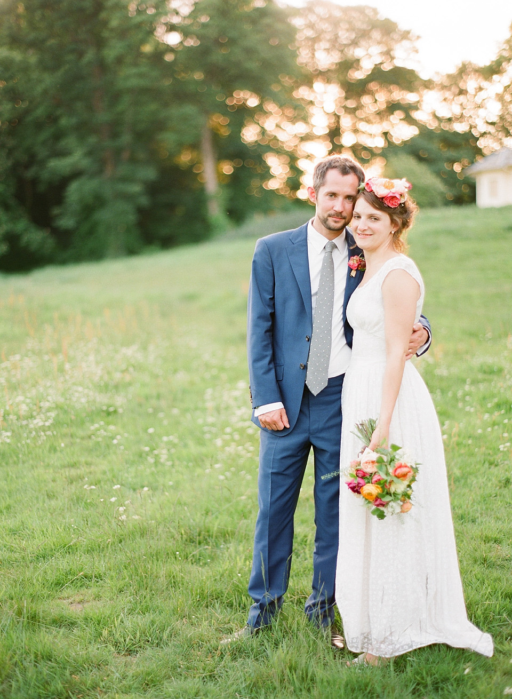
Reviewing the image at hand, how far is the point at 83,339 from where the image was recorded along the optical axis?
1005 centimetres

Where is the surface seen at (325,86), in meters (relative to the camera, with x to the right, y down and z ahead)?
(5.24, -19.80, 43.88)

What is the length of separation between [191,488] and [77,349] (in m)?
4.84

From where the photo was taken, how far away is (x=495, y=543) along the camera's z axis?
414 centimetres

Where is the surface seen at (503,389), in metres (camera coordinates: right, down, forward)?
(2.83, 0.45, 6.67)

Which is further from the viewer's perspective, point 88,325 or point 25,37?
point 25,37

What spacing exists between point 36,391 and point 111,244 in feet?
93.1

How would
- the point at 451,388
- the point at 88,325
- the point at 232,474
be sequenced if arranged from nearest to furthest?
1. the point at 232,474
2. the point at 451,388
3. the point at 88,325

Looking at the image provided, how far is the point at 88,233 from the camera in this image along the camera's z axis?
35.9m

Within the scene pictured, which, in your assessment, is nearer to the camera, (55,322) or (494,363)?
(494,363)

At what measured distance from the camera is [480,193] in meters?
37.2

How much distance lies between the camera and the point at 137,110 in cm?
3397

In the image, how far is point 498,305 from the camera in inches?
423

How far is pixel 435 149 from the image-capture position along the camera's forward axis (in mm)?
41000

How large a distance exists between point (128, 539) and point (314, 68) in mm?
44718

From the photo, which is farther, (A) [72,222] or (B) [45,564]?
(A) [72,222]

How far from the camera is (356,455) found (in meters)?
3.14

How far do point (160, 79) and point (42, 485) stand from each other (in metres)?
33.2

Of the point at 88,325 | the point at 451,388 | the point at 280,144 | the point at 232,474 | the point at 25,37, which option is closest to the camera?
the point at 232,474

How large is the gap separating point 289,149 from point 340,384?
39.9m

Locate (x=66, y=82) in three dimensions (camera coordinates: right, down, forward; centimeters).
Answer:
(-1087, -1531, 3344)

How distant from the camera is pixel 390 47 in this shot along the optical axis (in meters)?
42.1

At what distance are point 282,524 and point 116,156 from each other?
116 feet
